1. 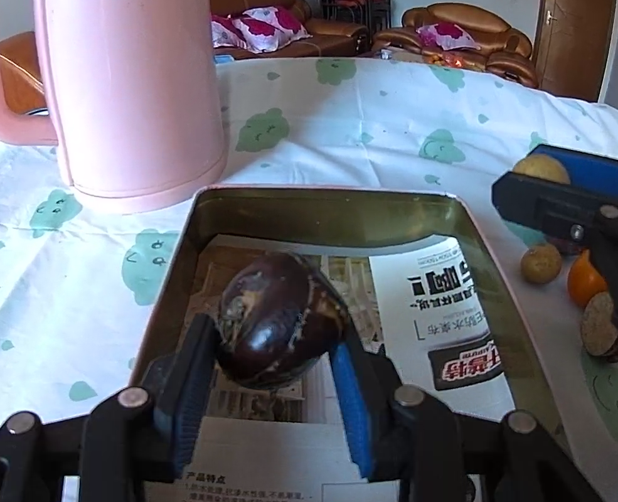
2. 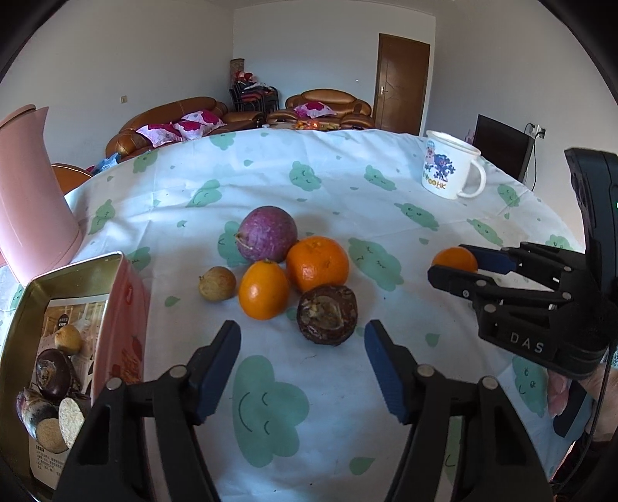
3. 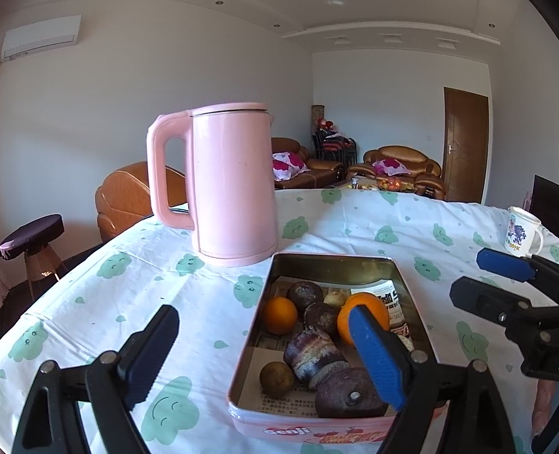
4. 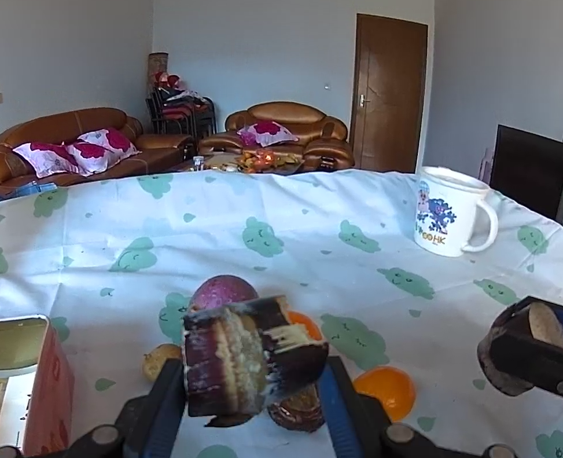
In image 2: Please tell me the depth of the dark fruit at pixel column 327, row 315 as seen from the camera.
Roughly 13.8 centimetres from the viewpoint.
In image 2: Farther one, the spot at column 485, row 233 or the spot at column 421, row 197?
the spot at column 421, row 197
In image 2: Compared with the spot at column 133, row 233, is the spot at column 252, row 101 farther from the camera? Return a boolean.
True
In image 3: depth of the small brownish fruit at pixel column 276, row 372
Roughly 15.8 centimetres from the viewpoint.
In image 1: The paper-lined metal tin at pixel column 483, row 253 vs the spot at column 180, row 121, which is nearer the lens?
The paper-lined metal tin at pixel column 483, row 253, I think.
